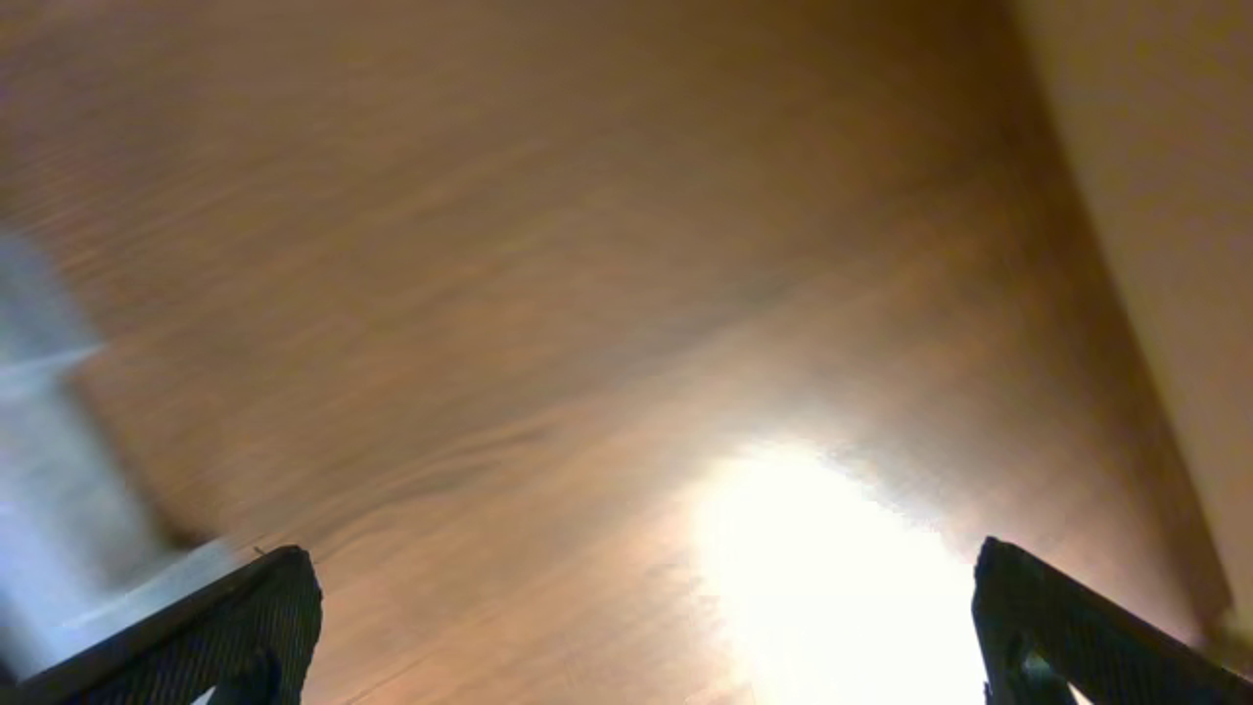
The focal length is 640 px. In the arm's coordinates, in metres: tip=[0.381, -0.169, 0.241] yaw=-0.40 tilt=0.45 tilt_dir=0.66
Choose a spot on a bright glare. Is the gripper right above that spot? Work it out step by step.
Bright glare: at (823, 568)
Going straight down, the gripper lands at: (514, 399)
Gap right in the image ≈ 0.186 m
Gap up in the image ≈ -0.108 m
Image right, in the arm's axes = (cos(yaw), sin(yaw)) = (cos(-0.40), sin(-0.40)) = (0.921, -0.389)
Image up, in the arm's axes = (-sin(yaw), cos(yaw)) = (0.389, 0.921)
Move = gap right × image right + gap up × image up = 0.186 × (0.921, -0.389) + (-0.108) × (0.389, 0.921) = (0.129, -0.172) m
New position = tip + move = (0.381, -0.169) + (0.129, -0.172) = (0.510, -0.341) m
Length of the move = √(0.129² + (-0.172)²) = 0.215 m
Lined up (within 0.02 m)? 0.215 ≥ 0.02, so no
